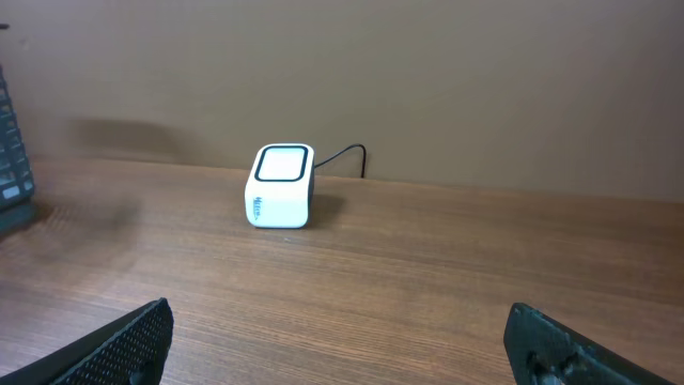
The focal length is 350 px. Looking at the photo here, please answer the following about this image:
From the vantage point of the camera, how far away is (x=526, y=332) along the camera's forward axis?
0.085 metres

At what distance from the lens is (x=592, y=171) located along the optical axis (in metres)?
0.551

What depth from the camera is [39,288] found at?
1.286ft

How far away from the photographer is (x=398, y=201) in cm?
56.0

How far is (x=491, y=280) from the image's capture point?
15.14 inches

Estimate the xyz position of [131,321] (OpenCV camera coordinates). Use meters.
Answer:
(-0.047, 0.029, 0.078)

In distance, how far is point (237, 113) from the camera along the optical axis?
0.663 m

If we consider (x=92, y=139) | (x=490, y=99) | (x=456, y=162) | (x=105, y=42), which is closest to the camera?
(x=490, y=99)

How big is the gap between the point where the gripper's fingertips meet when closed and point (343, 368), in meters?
0.226

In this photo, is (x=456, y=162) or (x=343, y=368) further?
(x=456, y=162)

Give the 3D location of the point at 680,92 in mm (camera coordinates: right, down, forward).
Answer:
(476, -138, 479)

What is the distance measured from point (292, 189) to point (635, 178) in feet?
1.757

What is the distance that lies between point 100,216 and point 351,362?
47.1 cm

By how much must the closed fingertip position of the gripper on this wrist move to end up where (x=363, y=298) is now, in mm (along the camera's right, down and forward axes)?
(27, 78, 269)

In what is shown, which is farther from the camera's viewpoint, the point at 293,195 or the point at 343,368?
the point at 293,195

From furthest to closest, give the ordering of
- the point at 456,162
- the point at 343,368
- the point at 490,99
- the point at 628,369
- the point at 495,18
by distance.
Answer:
the point at 456,162, the point at 490,99, the point at 495,18, the point at 343,368, the point at 628,369

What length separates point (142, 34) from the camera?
2.100 ft

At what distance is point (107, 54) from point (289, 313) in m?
0.655

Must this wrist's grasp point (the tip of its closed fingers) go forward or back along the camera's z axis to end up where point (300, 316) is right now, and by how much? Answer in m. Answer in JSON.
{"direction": "forward", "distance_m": 0.250}

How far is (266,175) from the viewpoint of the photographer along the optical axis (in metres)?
0.496

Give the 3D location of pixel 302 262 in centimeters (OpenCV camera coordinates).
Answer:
(-4.3, 8.6, 42.2)

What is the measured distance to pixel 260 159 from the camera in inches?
20.61

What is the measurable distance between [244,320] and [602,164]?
575mm

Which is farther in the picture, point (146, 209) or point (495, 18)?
point (146, 209)

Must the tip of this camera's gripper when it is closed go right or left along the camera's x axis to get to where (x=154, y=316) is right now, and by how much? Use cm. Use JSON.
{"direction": "left", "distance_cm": 4.6}

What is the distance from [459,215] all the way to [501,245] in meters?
0.084

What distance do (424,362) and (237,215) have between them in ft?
1.143
